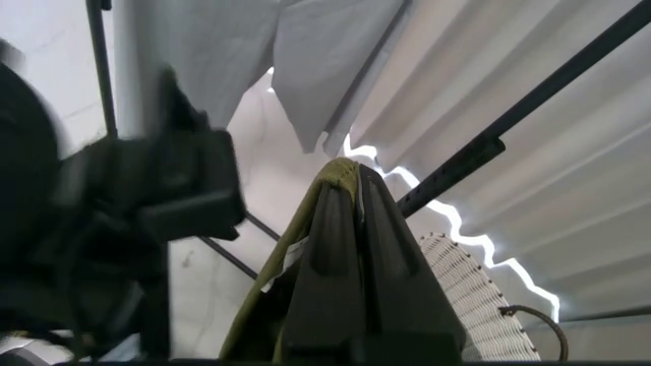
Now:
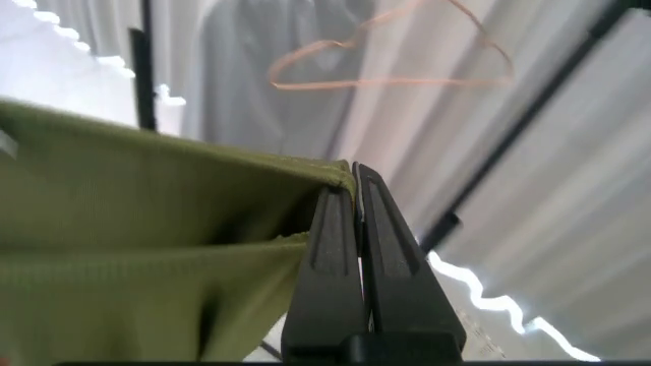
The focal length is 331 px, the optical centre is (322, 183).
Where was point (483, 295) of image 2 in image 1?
[462, 232]
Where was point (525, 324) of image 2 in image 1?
[496, 261]
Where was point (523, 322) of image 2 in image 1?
[494, 258]
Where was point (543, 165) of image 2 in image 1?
[563, 102]
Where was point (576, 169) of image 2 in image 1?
[597, 110]
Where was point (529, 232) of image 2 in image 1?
[526, 174]
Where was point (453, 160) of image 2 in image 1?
[465, 86]
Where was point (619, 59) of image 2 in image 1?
out of view
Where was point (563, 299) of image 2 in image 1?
[540, 242]
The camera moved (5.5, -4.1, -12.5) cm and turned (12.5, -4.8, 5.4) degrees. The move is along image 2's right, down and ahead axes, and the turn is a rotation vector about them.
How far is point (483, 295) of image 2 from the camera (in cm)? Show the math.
In image 1: (462, 232)
Lens distortion: small
Without the rotation = (462, 232) rotated by (-12.5, 4.8, -5.4) degrees = (513, 297)
Disparity in x = 513 - 483 = 30 px
Pixels from centre = 513 - 322 = 191 px
Depth = (focal length * move right - pixels from centre * move ahead) / disparity = (331 * 5.5 - 191 * (-12.5)) / 30 = (1820.5 - (-2387.5)) / 30 = 4208 / 30 = 140.3 cm
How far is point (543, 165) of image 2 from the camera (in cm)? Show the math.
In image 1: (563, 102)
Lens distortion: small
Without the rotation = (563, 102) rotated by (-12.5, 4.8, -5.4) degrees = (592, 149)
Disparity in x = 592 - 543 = 49 px
Pixels from centre = 592 - 322 = 270 px
Depth = (focal length * move right - pixels from centre * move ahead) / disparity = (331 * 5.5 - 270 * (-12.5)) / 49 = (1820.5 - (-3375)) / 49 = 5195.5 / 49 = 106.0 cm
